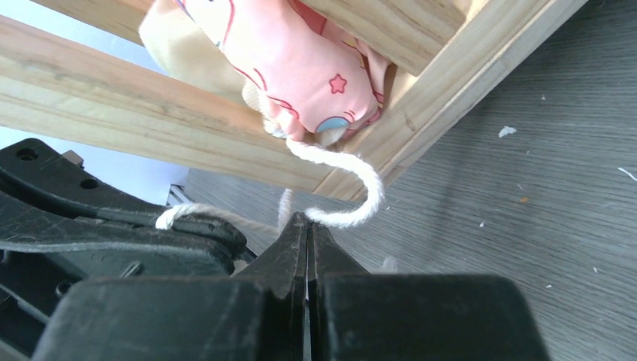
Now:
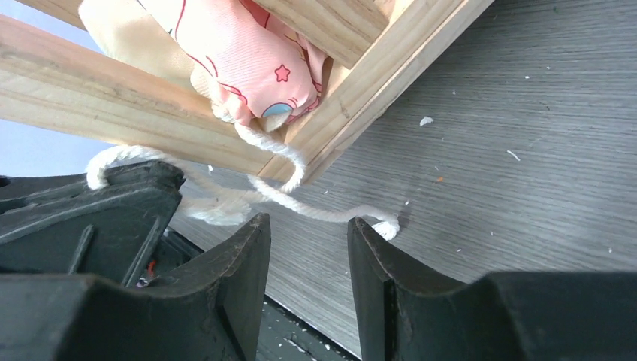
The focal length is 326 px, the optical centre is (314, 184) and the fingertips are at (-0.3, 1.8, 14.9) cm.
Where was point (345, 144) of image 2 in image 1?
[411, 159]
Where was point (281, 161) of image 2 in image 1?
[338, 177]
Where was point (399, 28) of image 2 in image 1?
[477, 25]
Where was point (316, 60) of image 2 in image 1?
[378, 68]
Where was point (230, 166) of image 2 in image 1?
[283, 183]
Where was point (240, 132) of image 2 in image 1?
[293, 148]
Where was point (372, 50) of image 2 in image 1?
[443, 53]
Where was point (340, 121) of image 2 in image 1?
[405, 134]
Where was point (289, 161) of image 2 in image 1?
[347, 178]
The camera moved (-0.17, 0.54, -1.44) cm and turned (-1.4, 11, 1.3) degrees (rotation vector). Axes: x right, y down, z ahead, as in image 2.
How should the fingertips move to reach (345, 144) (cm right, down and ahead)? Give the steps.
Match in image 1: (411, 159)
Lens distortion: small
With the camera's turn undone = (411, 159) rotated by (1.4, -11, -1.3) degrees = (345, 151)
Disparity in y = 151 - 144 = 7 px, too small to triangulate
Depth ≈ 18.1 cm
Right of the camera = (x - centre x) × depth / focal length = (345 - 314) × 18.1 / 326 = 1.7 cm
Down from the camera = (y - centre y) × depth / focal length = (144 - 184) × 18.1 / 326 = -2.2 cm
From the fingertips = (right, down, depth) - fingertips = (1.7, -2.2, 18.1) - (-0.3, 1.8, 14.9) = (2.0, -4.0, 3.2) cm
Between the fingers? no
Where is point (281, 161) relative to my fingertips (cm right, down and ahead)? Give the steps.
Match in image 1: (338, 177)
Lens distortion: small
With the camera's turn undone = (338, 177) rotated by (1.4, -11, -1.3) degrees = (275, 169)
Disparity in y = 169 - 161 = 8 px, too small to triangulate
Depth ≈ 16.9 cm
Right of the camera = (x - centre x) × depth / focal length = (281 - 314) × 16.9 / 326 = -1.7 cm
Down from the camera = (y - centre y) × depth / focal length = (161 - 184) × 16.9 / 326 = -1.2 cm
From the fingertips = (right, down, depth) - fingertips = (-1.7, -1.2, 16.9) - (-0.3, 1.8, 14.9) = (-1.4, -3.0, 2.0) cm
Between the fingers? no
